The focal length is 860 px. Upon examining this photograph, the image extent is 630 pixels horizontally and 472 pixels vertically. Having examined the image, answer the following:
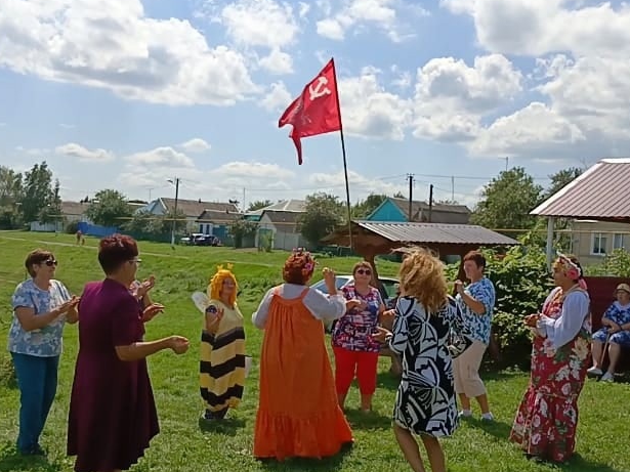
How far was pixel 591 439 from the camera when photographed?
303 inches

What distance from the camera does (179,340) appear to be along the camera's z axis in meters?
4.56

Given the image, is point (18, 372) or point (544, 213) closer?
point (18, 372)

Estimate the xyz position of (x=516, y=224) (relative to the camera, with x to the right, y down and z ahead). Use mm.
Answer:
(11138, -625, 47309)

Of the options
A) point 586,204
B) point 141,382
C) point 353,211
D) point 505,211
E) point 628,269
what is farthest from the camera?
point 353,211

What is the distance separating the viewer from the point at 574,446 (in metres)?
7.08

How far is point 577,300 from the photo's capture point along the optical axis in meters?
6.47

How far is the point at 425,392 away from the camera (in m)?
5.56

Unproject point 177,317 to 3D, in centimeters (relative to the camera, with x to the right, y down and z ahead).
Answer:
(-319, 190, 2012)

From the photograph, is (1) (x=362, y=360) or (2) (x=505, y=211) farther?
(2) (x=505, y=211)

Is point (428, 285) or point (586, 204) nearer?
point (428, 285)

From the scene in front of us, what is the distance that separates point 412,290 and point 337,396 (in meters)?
2.43

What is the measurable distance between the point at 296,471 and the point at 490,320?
3011 mm

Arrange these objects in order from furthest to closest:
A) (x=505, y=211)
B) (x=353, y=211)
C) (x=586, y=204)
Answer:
(x=353, y=211) > (x=505, y=211) > (x=586, y=204)

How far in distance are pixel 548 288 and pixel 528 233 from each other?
8.30m

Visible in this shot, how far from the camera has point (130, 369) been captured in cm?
485

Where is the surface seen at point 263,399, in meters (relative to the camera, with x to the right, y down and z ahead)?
(-0.40, 1.29, 6.80)

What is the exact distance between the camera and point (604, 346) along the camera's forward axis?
1187 cm

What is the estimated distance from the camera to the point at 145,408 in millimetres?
4997

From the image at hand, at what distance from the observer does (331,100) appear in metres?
9.91

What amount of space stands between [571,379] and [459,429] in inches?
60.5

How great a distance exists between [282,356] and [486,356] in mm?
6030

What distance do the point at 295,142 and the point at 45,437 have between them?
439 centimetres
